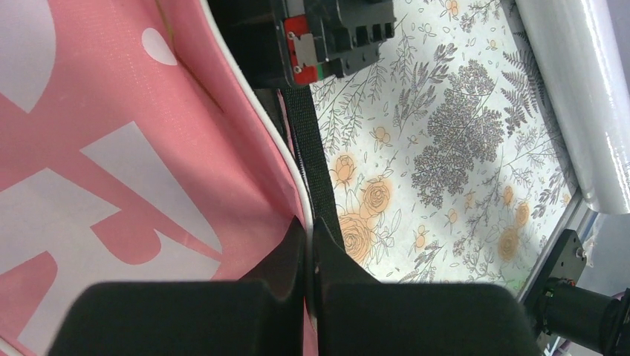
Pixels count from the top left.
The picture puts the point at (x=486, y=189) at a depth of 33.2 centimetres.
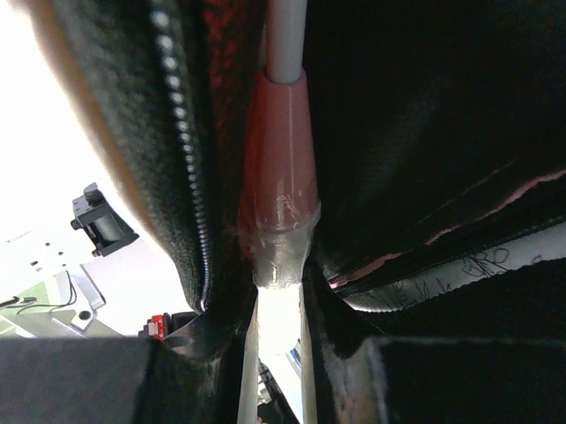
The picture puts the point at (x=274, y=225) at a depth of 10.9 centimetres.
